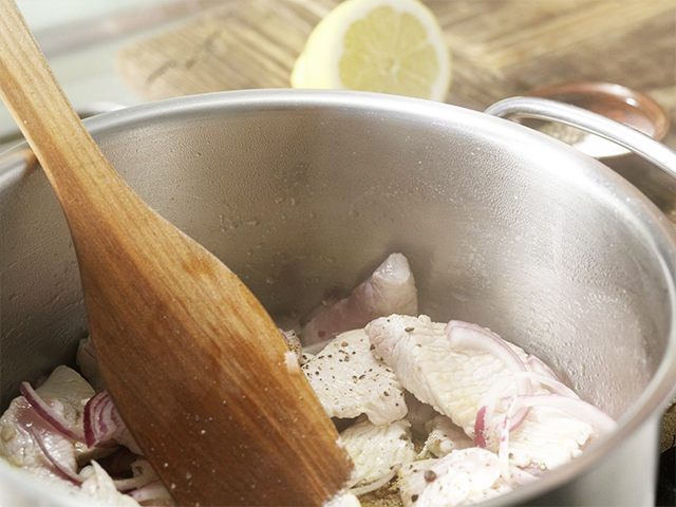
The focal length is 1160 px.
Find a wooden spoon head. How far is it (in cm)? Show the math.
Position in the image: (205, 375)
Edge pixels: (76, 227), (302, 504)
Size in the image = sqrt((302 - 76)^2 + (504 - 227)^2) = 357 px
Real size: about 9.8 cm
Depth = focal length * real size / size in the image = 1160 * 9.8 / 357 = 31.8 cm
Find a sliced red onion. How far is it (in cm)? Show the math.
Position in the image: (495, 350)
Edge pixels: (469, 322), (514, 427)
Size in the image = sqrt((514 - 469)^2 + (427 - 322)^2) = 114 px
Real size: about 3.4 cm
Depth = focal length * real size / size in the image = 1160 * 3.4 / 114 = 34.6 cm
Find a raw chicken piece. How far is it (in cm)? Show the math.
Position in the image: (474, 382)
Edge pixels: (373, 321), (580, 450)
Size in the image = sqrt((580 - 373)^2 + (450 - 321)^2) = 244 px
Real size: about 7.1 cm
Depth = focal length * real size / size in the image = 1160 * 7.1 / 244 = 33.8 cm
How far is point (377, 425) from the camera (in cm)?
34.4
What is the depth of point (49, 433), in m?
0.330
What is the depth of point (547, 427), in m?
0.321
